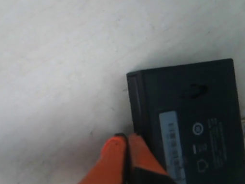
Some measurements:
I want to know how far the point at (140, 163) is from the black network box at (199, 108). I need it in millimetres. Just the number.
41

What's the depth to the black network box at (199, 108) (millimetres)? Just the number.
111

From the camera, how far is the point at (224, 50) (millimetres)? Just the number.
150

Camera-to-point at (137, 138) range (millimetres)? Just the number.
109

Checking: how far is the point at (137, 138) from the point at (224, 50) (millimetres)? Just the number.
85

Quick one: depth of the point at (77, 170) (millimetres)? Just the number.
124

